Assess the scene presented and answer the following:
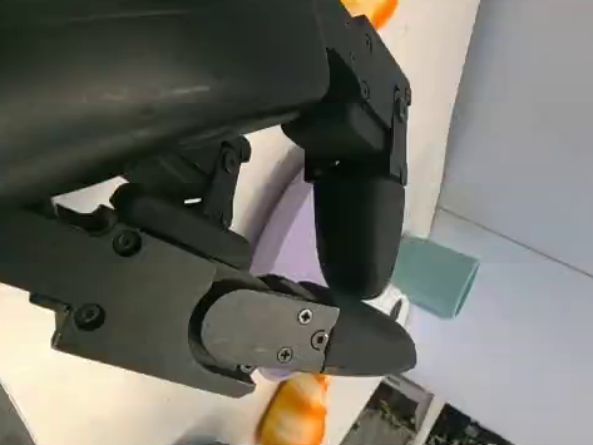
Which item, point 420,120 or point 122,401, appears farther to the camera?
point 420,120

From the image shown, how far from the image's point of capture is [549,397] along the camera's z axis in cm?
67.4

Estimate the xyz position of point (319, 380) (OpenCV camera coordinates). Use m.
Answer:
(0.021, 0.143, 0.445)

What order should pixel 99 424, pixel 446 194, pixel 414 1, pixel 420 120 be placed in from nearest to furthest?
pixel 99 424 → pixel 414 1 → pixel 420 120 → pixel 446 194

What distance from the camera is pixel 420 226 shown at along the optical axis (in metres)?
0.631

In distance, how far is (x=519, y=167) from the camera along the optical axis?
0.552 metres

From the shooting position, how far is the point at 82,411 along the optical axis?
247 mm

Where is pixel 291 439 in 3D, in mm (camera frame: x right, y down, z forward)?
(-4, 186, 422)

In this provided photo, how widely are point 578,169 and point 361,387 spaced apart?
1.355 feet

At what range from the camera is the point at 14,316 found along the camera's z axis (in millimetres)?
193

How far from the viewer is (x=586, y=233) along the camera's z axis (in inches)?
21.16

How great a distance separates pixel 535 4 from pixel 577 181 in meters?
0.192

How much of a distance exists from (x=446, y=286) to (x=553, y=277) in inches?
6.55

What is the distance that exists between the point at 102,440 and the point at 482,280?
1.730 feet

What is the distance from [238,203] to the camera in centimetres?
28.4

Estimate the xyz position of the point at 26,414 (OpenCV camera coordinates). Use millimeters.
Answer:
(-114, 82, 218)

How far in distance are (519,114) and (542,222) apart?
0.135m

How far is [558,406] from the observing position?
2.203ft

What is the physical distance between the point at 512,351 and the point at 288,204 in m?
0.533

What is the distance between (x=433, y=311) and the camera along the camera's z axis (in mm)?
557

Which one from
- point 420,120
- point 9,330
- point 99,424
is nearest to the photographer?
point 9,330

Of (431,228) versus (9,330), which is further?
(431,228)

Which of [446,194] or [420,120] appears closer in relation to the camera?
[420,120]
